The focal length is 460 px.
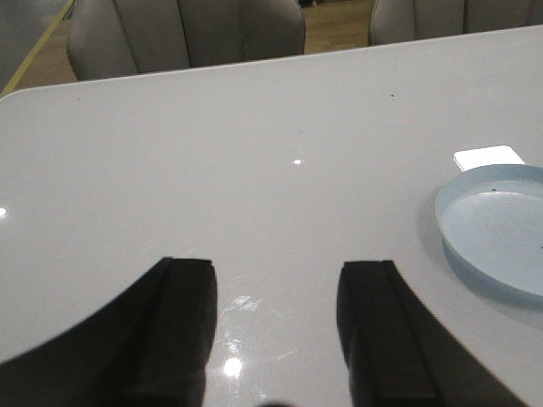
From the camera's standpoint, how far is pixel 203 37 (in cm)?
104.4

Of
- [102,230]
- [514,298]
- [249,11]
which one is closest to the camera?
[514,298]

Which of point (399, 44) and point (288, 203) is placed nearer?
point (288, 203)

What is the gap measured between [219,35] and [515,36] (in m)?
0.603

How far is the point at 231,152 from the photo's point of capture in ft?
1.995

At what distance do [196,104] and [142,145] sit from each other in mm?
123

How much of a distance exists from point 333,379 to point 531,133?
427 millimetres

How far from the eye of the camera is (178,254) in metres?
0.477

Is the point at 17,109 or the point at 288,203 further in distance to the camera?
the point at 17,109

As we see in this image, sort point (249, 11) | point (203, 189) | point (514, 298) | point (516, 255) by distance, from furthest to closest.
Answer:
point (249, 11), point (203, 189), point (516, 255), point (514, 298)

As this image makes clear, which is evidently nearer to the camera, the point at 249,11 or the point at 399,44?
the point at 399,44

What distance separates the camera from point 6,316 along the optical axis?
1.423 feet

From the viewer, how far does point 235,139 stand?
0.631 metres

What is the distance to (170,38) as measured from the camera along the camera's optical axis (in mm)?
1029

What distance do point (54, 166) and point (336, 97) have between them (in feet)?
1.344

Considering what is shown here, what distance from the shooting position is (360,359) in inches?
3.31

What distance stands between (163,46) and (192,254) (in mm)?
704

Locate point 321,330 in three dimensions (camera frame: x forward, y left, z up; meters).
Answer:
(0.395, -0.042, -0.108)

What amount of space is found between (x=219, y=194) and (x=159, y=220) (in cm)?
7.5

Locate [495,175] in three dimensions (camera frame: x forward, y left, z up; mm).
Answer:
(514, -252, 31)

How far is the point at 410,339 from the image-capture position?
8.4cm

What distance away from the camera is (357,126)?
2.071ft

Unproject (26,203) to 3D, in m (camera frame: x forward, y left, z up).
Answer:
(0.559, 0.292, 0.001)
